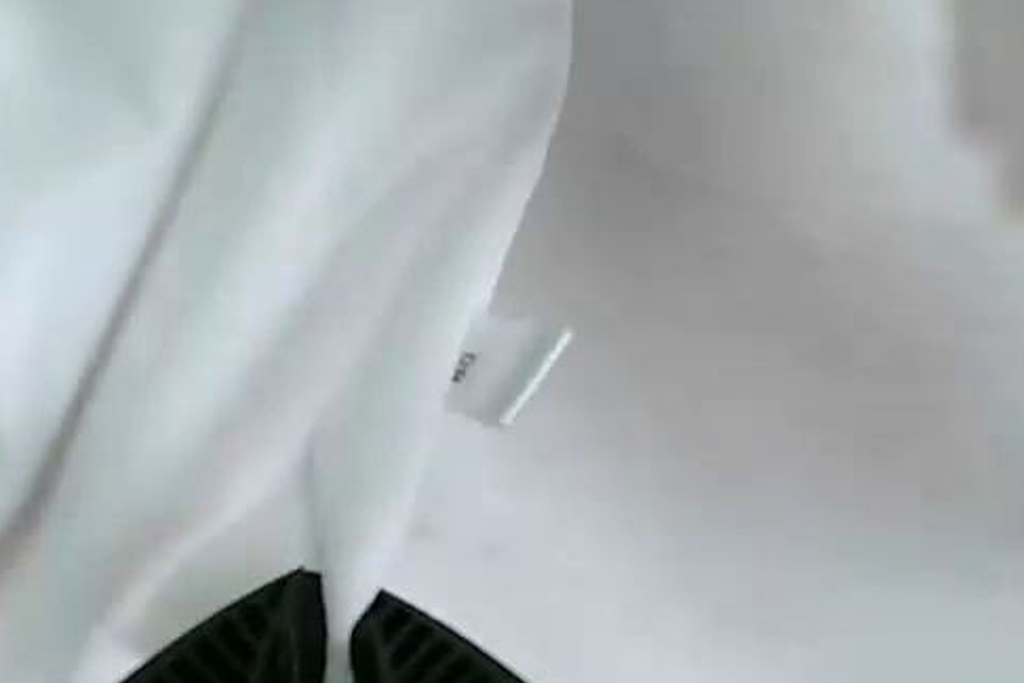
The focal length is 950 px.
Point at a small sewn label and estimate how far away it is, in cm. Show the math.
Position in the image: (510, 365)
Opposite edges: (481, 423), (527, 319)
Size in the image = √((527 − 481)² + (423 − 319)²) = 114 px
Real size ≈ 2.2 cm
Distance from the camera = focal length × real size / size in the image = 950 × 2.2 / 114 = 18.3 cm
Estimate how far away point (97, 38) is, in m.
0.16
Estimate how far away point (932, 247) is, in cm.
17.3
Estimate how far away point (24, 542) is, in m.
0.18
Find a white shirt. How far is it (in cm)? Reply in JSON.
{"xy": [24, 279], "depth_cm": 15.8}
